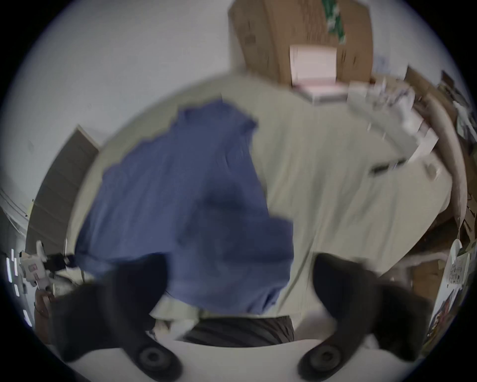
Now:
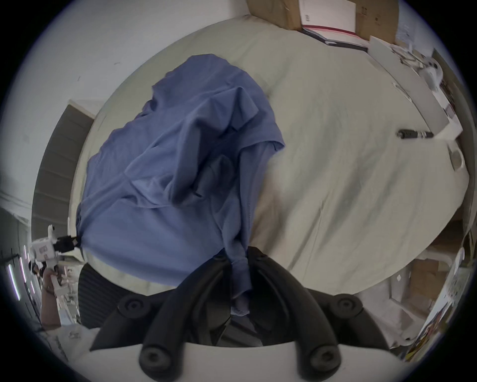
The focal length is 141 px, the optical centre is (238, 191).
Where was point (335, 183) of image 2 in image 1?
[320, 223]
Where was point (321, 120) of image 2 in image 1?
[310, 176]
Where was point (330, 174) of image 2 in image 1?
[316, 217]
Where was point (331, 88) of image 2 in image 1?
[318, 146]
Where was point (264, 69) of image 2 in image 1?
[266, 130]
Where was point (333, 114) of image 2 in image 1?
[319, 169]
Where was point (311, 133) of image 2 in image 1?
[303, 188]
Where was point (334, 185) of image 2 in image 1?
[320, 224]
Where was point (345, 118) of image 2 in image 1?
[328, 171]
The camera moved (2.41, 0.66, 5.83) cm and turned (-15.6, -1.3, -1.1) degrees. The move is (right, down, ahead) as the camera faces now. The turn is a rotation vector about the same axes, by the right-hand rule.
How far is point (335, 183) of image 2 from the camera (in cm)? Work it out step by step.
In image 1: (320, 223)
Lens distortion: too large to triangulate
Depth by eye ≈ 11.6 cm
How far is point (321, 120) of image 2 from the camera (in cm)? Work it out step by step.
In image 1: (310, 176)
Lens distortion: too large to triangulate
Depth by eye ≈ 13.3 cm
